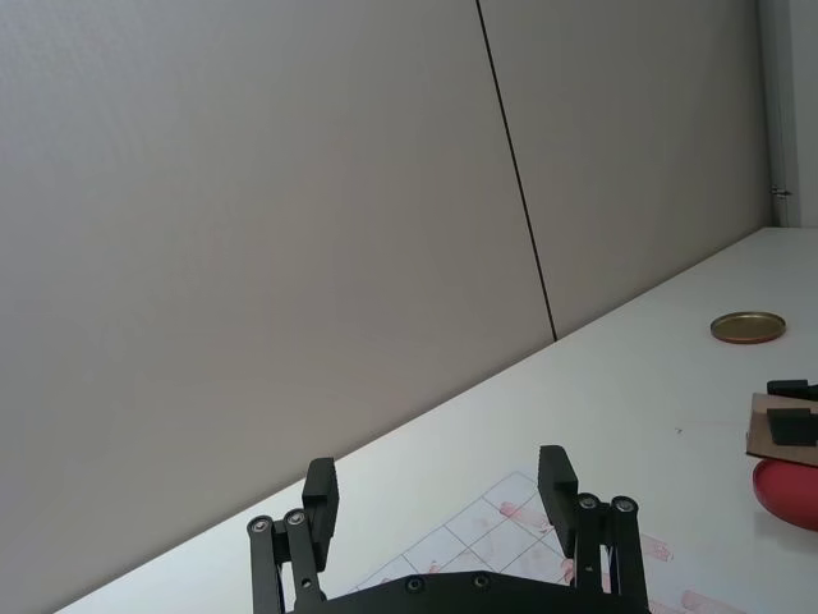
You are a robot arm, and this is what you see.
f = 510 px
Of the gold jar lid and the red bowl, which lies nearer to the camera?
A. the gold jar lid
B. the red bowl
B. the red bowl
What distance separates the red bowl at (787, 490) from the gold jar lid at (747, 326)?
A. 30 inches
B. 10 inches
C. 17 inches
B. 10 inches
